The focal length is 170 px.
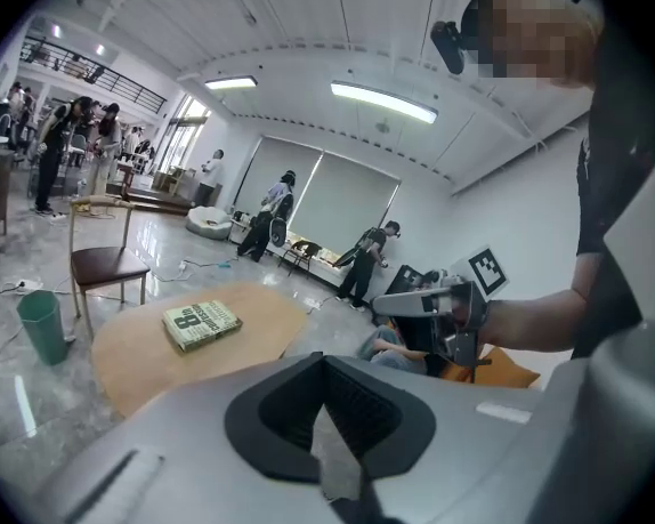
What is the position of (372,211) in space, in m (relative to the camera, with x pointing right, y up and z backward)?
(0.952, 1.065, -3.497)

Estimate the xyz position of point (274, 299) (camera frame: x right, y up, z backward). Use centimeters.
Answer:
(-32.8, -23.2, -101.3)

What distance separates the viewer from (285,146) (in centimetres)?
385.4

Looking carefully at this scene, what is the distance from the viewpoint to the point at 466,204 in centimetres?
231.3

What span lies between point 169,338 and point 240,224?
3644 millimetres

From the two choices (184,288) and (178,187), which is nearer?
(184,288)

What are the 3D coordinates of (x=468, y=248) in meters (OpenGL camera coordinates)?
(1.832, 0.190, -1.874)

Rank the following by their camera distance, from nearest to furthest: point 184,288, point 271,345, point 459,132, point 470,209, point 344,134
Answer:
1. point 271,345
2. point 184,288
3. point 459,132
4. point 470,209
5. point 344,134

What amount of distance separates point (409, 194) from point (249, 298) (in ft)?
11.342

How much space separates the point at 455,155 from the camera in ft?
7.025

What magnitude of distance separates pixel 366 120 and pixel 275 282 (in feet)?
10.442

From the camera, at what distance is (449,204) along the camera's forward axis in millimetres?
2916

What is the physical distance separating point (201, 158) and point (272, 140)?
2.432m

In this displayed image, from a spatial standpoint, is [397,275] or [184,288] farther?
[397,275]

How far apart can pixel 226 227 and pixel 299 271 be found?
1819 millimetres

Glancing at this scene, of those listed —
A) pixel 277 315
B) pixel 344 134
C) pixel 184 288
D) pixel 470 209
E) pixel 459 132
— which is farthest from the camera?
pixel 344 134

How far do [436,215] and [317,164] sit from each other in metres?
2.815

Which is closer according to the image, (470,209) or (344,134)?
(470,209)

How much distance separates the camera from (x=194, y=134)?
13.161ft

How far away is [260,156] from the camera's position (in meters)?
4.033

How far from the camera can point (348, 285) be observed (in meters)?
3.099

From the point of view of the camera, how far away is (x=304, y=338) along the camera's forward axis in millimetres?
1531

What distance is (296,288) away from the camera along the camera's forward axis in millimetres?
2695
